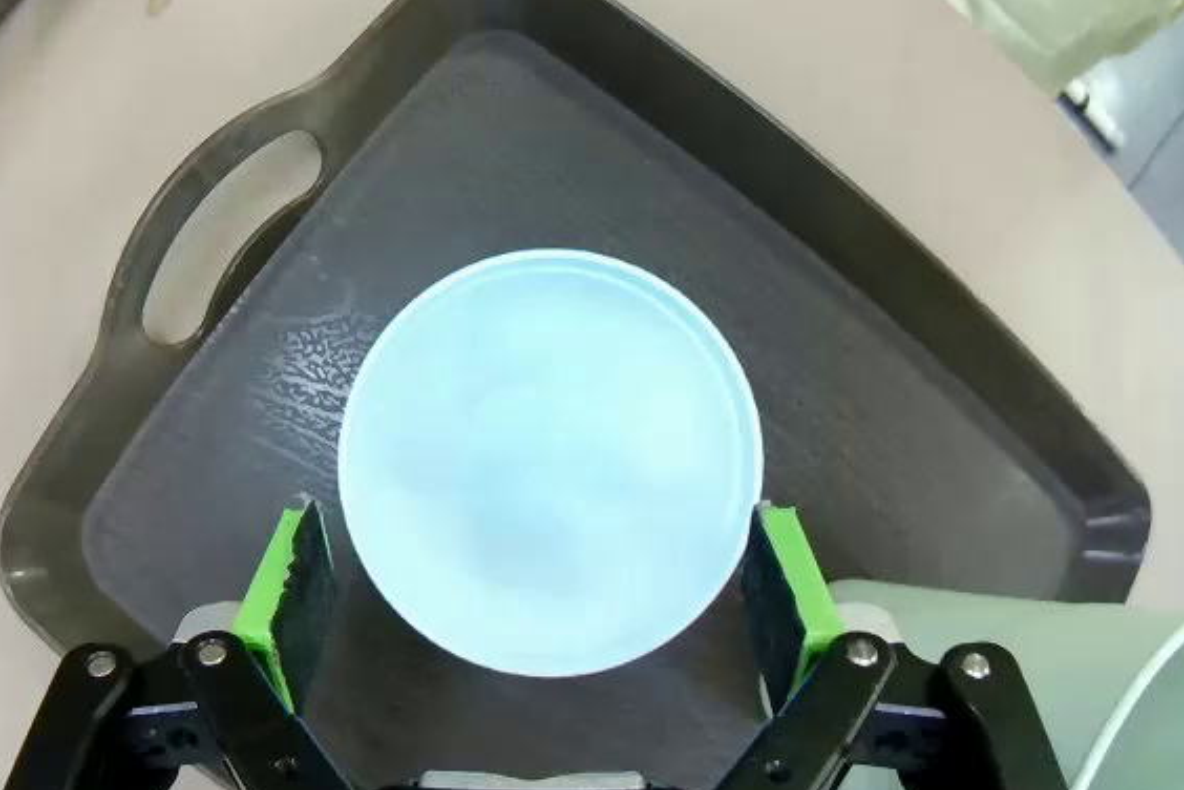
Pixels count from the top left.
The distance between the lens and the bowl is 194 millimetres.
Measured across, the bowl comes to 111 millimetres.
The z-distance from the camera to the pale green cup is 116 millimetres.
